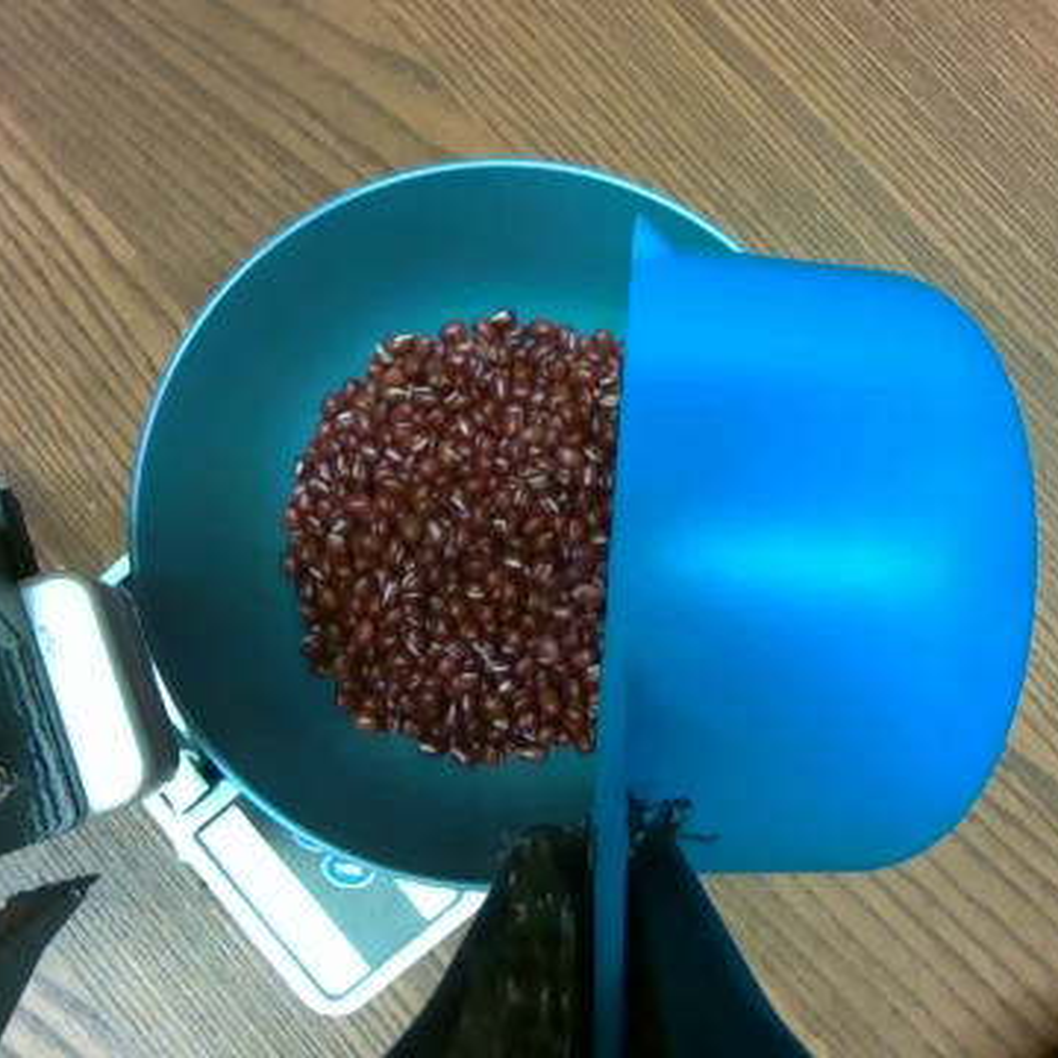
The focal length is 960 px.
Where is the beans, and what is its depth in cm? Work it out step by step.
Location: (459, 545)
Edge pixels: (429, 754), (462, 320)
Size in pixels = sqrt((462 - 429)^2 + (754 - 320)^2) = 435 px
True size ≈ 12.2 cm
Depth = focal length * true size / size in pixels = 960 * 12.2 / 435 = 26.9 cm
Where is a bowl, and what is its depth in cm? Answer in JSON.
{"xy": [230, 398], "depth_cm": 23.6}
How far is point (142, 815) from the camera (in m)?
0.305
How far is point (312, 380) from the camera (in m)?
0.261
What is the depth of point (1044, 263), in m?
0.337
